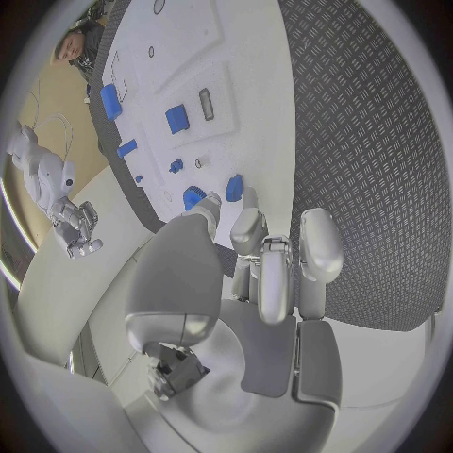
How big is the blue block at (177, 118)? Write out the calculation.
Actual size ≈ 2.1 cm
Edge pixels: (173, 107), (181, 129)
Size in pixels = sqrt((181 - 173)^2 + (129 - 107)^2) = 23 px
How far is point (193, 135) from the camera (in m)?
0.126
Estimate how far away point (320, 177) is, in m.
0.096
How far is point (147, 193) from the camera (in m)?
0.311
